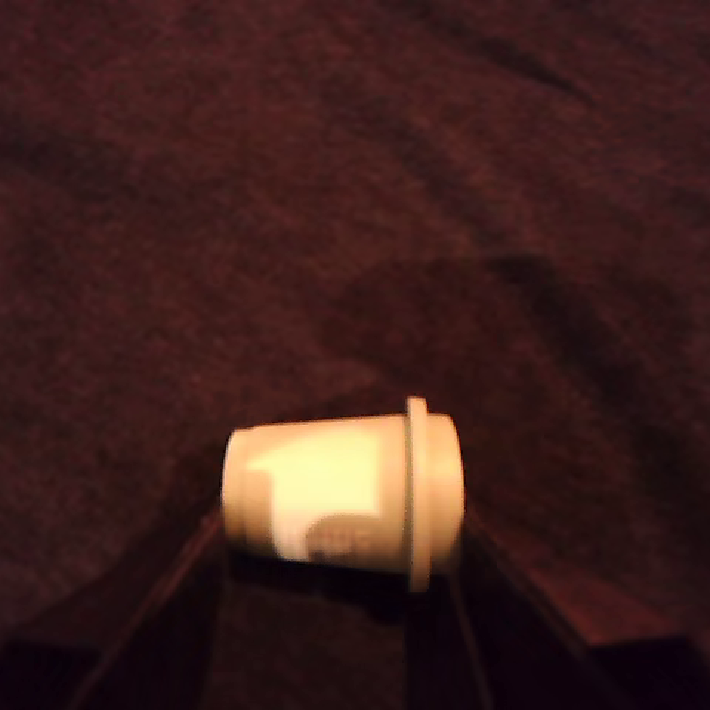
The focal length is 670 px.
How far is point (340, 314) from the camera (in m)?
0.187
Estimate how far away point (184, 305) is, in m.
0.184
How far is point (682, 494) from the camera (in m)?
0.165
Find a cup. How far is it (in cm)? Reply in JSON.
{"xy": [361, 491], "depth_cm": 12.3}
